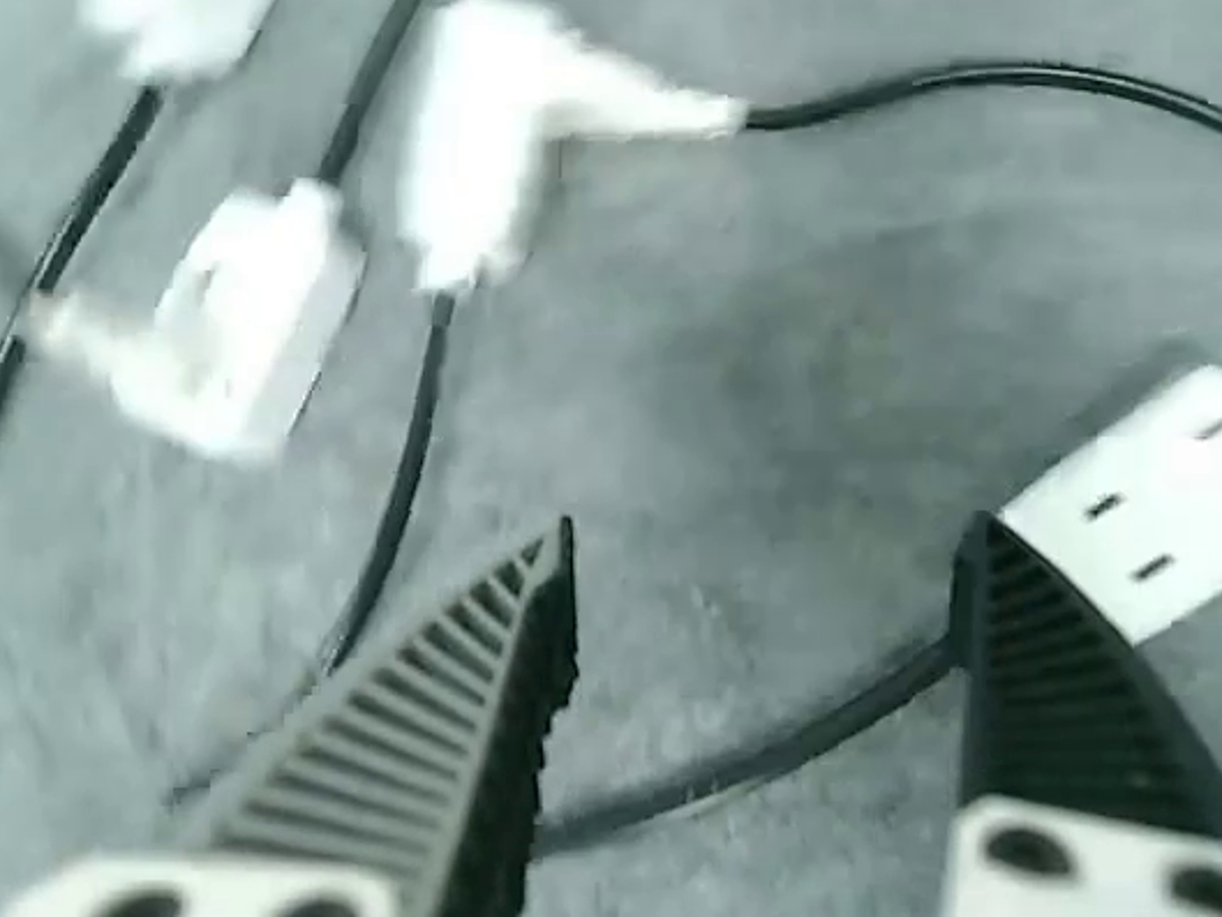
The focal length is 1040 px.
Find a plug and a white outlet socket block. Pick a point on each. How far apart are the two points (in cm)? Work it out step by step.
Plug: at (215, 373), depth ≈ 20.1 cm
White outlet socket block: at (1195, 488), depth ≈ 17.0 cm
Difference in the image plane ≈ 17.4 cm
Depth difference = 20.1 − 17.0 = 3.1 cm
Total distance = √(difference in the image plane² + depth difference²) = √(17.4² + 3.1²) = 17.7 cm
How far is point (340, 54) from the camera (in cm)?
23.9
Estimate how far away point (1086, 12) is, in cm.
21.0
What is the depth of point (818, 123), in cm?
21.4
